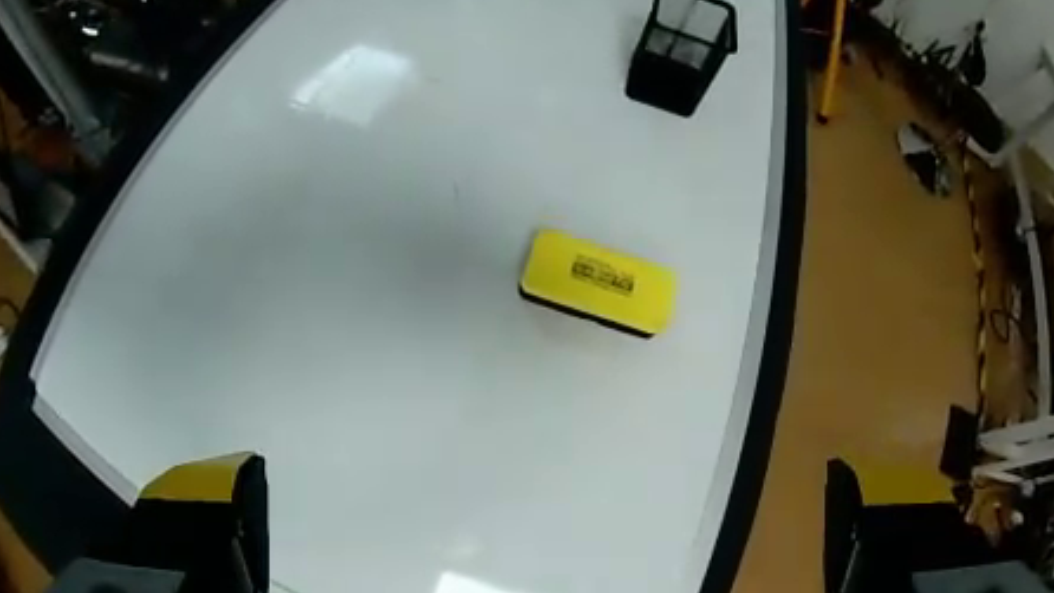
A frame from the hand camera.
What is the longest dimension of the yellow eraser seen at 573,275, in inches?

Somewhere around 4.2 in.

